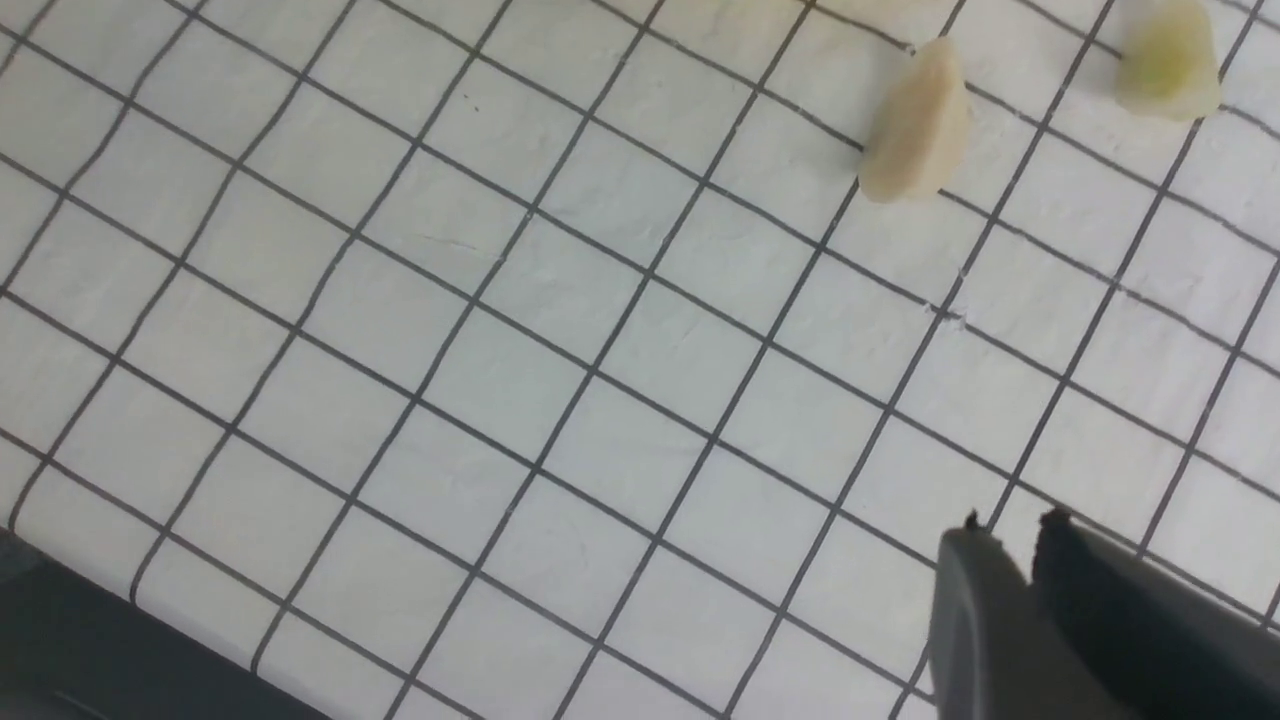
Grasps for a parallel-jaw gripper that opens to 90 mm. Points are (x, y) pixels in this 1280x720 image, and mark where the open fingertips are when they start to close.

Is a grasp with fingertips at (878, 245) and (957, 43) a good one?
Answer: Yes

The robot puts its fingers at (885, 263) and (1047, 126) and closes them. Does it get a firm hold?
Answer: No

